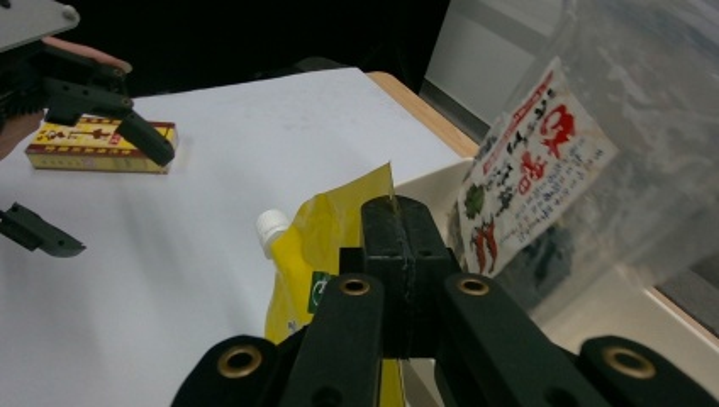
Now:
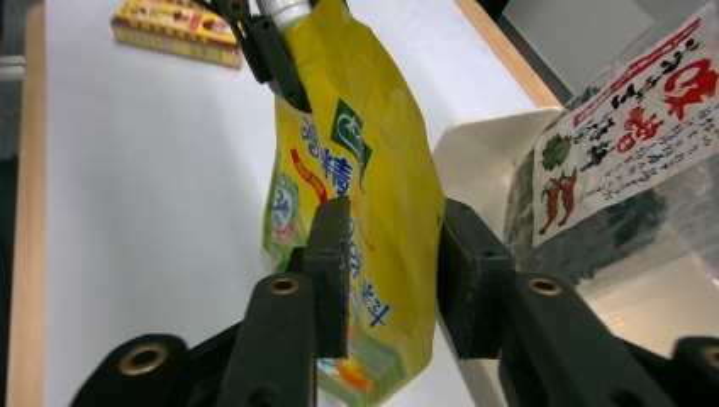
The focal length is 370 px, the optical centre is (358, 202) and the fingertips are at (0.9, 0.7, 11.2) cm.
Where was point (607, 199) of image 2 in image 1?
[521, 240]
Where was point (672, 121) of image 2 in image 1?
[552, 160]
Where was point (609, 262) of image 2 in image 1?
[535, 303]
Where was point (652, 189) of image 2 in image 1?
[554, 224]
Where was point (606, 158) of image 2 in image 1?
[512, 201]
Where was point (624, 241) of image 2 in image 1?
[542, 280]
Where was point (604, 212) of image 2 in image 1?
[522, 254]
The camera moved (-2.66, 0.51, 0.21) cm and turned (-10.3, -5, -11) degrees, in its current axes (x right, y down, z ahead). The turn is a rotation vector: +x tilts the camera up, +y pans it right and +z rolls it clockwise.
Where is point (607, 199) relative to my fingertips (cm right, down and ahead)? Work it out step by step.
Same point in image 1: (521, 240)
Lens distortion: small
Corrected for the turn = (521, 240) rotated by (10.3, 5, 11) degrees = (555, 208)
Shift in x = 555 − 607 = -52 px
Pixels from centre = 555 − 358 = 197 px
Depth = (focal length × move right − pixels from centre × move ahead) / shift = (370 × (-2.66) − 197 × 0.21) / (-52) = (-984.2 − 41.37) / (-52) = -1025.57 / (-52) = 19.7 cm
Right of the camera ≈ 13.4 cm
Down from the camera ≈ -0.2 cm
From the fingertips = (right, down, depth) − fingertips = (13.4, -0.2, 19.7) − (0.9, 0.7, 11.2) = (12.5, -0.9, 8.5) cm
Between the fingers? no
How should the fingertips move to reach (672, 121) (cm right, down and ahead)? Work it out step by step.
Same point in image 1: (552, 160)
Lens distortion: small
Corrected for the turn = (552, 160) rotated by (10.3, 5, 11) degrees = (613, 132)
Shift in x = 613 − 672 = -59 px
Pixels from centre = 613 − 358 = 255 px
Depth = (focal length × move right − pixels from centre × move ahead) / shift = (370 × (-2.66) − 255 × 0.21) / (-59) = (-984.2 − 53.55) / (-59) = -1037.75 / (-59) = 17.6 cm
Right of the camera ≈ 15.1 cm
Down from the camera ≈ -3.9 cm
From the fingertips = (right, down, depth) − fingertips = (15.1, -3.9, 17.6) − (0.9, 0.7, 11.2) = (14.2, -4.6, 6.4) cm
Between the fingers? no
